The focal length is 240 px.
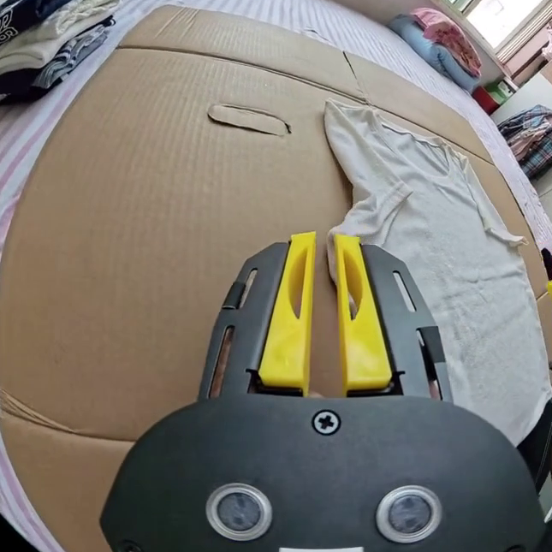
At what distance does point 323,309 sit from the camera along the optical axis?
0.303 metres

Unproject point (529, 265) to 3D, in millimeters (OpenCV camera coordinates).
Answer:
(932, 7, 576)

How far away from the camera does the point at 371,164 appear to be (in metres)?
0.413

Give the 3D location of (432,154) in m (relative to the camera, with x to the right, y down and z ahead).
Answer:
(0.453, -0.347, 0.543)

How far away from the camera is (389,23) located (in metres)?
1.259

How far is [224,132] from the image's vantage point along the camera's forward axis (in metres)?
0.339

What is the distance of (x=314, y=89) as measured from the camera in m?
0.461

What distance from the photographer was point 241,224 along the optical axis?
0.304 metres

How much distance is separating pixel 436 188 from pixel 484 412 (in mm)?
536

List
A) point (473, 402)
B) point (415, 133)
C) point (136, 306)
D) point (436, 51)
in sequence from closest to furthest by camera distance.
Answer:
point (136, 306), point (473, 402), point (415, 133), point (436, 51)

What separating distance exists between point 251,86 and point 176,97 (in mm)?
160

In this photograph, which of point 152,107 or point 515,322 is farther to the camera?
point 515,322

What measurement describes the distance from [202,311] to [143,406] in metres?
0.119

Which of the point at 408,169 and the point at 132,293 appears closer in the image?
the point at 132,293

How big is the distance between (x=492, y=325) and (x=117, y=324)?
2.205 ft

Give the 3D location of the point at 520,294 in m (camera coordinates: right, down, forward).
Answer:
(0.724, 0.094, 0.485)

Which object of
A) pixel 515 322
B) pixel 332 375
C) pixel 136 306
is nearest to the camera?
pixel 136 306

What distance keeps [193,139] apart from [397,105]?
67.6cm

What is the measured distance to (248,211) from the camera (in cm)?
31.2

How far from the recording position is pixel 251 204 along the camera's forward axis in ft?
1.037

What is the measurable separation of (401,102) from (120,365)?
97.7cm

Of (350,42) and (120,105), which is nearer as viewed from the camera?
(120,105)

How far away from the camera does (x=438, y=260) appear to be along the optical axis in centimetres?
40.0
